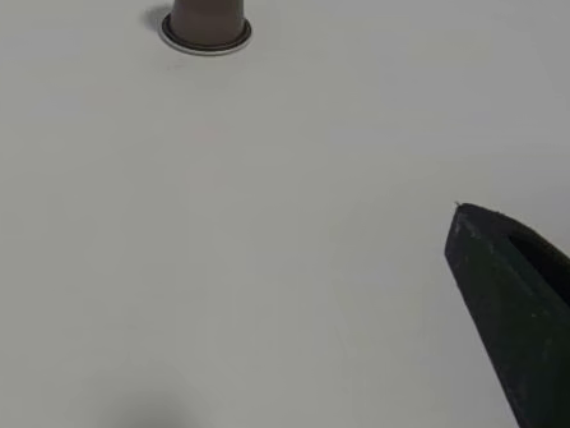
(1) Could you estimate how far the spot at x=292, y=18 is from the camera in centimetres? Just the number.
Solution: 36
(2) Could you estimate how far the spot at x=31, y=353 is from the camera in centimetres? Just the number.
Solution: 22
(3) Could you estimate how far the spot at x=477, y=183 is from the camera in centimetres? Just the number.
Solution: 30
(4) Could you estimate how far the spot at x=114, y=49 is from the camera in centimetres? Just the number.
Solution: 33
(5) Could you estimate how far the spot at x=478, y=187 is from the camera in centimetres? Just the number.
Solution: 29
